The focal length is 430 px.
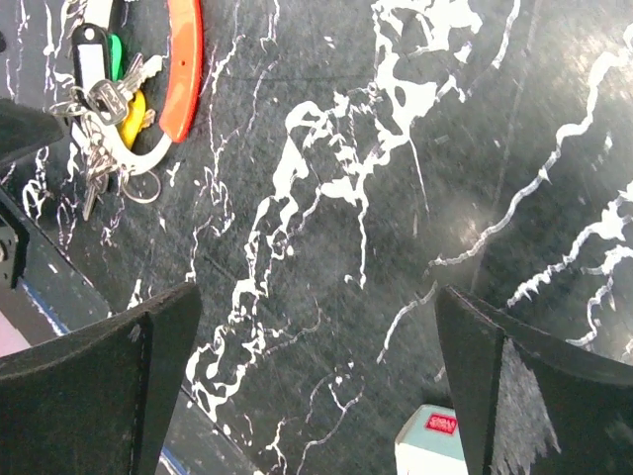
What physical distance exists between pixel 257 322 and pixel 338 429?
0.246 ft

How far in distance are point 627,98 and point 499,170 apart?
46 millimetres

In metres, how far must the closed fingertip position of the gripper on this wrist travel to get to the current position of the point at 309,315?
0.082

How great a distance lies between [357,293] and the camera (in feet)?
0.685

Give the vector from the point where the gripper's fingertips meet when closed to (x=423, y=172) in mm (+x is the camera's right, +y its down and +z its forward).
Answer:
(46, -46, 30)

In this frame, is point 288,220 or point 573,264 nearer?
point 573,264

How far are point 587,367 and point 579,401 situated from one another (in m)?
0.013

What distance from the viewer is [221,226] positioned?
9.78 inches

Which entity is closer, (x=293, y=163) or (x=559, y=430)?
(x=559, y=430)

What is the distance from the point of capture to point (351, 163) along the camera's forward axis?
0.196 meters

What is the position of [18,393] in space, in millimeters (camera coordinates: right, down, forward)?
(-43, 23, 64)

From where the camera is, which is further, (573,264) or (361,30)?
(361,30)

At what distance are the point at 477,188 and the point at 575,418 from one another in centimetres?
12.1

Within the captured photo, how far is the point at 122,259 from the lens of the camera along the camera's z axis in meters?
0.307

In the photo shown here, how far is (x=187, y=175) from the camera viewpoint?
10.02 inches

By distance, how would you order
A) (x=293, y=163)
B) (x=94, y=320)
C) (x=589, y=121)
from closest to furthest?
(x=589, y=121)
(x=293, y=163)
(x=94, y=320)

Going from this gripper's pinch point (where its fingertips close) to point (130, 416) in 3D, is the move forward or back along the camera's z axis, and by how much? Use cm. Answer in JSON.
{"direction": "back", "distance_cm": 5.3}

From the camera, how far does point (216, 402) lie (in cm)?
28.5

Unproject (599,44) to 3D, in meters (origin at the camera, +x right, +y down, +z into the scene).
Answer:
(0.095, -0.065, 0.138)

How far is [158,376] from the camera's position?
11.2 centimetres

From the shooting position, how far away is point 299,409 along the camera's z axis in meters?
0.246

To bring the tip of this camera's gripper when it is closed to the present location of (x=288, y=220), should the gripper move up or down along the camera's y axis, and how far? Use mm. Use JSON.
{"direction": "up", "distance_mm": 28}

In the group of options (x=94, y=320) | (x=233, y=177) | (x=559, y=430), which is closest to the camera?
(x=559, y=430)

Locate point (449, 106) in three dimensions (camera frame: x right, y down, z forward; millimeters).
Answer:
(53, -52, 168)

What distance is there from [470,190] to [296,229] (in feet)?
0.293

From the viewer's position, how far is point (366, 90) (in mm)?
185

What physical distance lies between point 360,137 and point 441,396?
125mm
